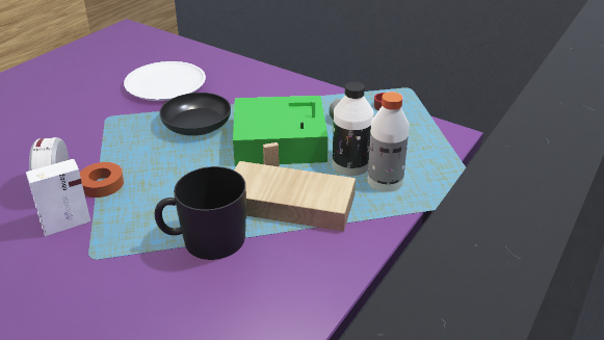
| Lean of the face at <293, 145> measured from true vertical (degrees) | 0° |
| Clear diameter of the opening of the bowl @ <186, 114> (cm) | 11.6 centimeters |
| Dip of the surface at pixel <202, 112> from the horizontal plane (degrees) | 2° |
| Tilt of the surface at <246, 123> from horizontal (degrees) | 0° |
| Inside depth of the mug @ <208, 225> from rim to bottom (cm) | 8.7 centimeters |
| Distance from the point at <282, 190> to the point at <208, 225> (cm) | 14.3 centimeters |
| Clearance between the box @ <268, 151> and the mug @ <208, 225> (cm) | 11.0 centimeters |
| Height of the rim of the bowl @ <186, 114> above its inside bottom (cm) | 2.4 centimeters |
